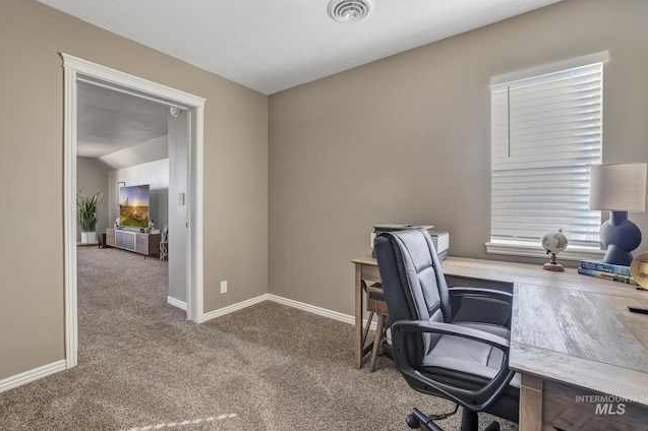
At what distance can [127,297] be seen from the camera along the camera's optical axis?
3.58 metres

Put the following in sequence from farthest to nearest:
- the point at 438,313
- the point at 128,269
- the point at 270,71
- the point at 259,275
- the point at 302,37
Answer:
the point at 128,269
the point at 259,275
the point at 270,71
the point at 302,37
the point at 438,313

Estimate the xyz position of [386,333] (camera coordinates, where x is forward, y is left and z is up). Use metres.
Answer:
(2.35, -0.49, -0.95)

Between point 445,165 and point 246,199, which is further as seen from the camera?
point 246,199

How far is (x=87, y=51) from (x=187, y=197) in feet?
4.31

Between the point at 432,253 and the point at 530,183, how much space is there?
110cm

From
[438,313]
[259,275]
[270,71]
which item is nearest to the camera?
[438,313]

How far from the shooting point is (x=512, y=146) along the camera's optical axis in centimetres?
207

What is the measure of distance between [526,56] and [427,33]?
698mm

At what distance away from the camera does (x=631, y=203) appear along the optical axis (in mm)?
1424

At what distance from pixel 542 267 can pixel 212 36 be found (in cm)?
284

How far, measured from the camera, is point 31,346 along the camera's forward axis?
6.11 ft

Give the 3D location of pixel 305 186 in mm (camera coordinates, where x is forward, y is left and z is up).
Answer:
(3138, 198, 309)

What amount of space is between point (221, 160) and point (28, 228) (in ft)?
5.05

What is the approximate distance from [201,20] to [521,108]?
91.4 inches

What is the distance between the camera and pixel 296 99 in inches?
126

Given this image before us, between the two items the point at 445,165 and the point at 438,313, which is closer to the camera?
the point at 438,313

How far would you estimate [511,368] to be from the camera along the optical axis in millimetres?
720

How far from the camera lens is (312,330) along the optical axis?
2644mm

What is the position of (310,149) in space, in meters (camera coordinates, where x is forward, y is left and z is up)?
(3.09, 0.14, 0.69)

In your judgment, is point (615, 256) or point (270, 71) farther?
point (270, 71)

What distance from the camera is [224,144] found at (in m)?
3.00

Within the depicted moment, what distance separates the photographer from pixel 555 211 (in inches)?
76.2
